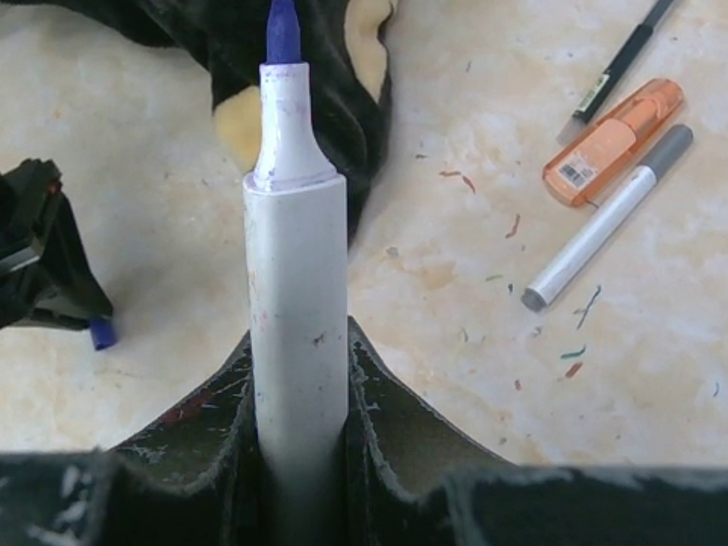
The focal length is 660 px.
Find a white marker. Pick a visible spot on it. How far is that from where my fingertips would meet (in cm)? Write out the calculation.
Where the fingertips would meet: at (308, 333), depth: about 14.9 cm
White marker: at (668, 150), depth: about 33.1 cm
Ahead = object depth - fingertip depth = 33.1 - 14.9 = 18.2 cm
Right of the fingertips: about 17.7 cm
Down from the fingertips: about -6.7 cm
Straight-line distance = sqrt(ahead^2 + right^2 + down^2) = sqrt(18.2^2 + 17.7^2 + (-6.7)^2) = 26.3 cm
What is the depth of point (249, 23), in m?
0.299
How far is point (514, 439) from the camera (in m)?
0.315
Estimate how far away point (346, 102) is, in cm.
33.0
